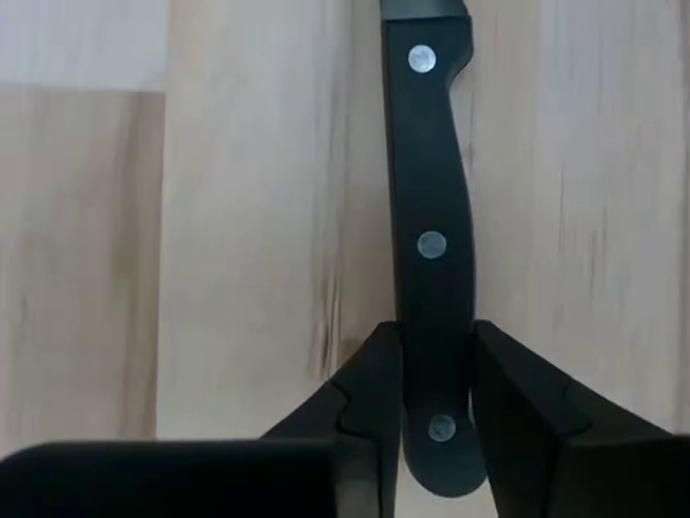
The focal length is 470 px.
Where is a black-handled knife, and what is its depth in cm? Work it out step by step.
Position in the image: (426, 23)
Edge pixels: (394, 249), (473, 246)
Apparent span = √((473 - 394)² + (249 - 246)²) = 79 px
Actual span ≈ 1.6 cm
Depth = focal length × actual span / apparent span = 470 × 1.6 / 79 = 9.5 cm
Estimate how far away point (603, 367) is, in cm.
11.0
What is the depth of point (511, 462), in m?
0.074
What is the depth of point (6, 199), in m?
0.103
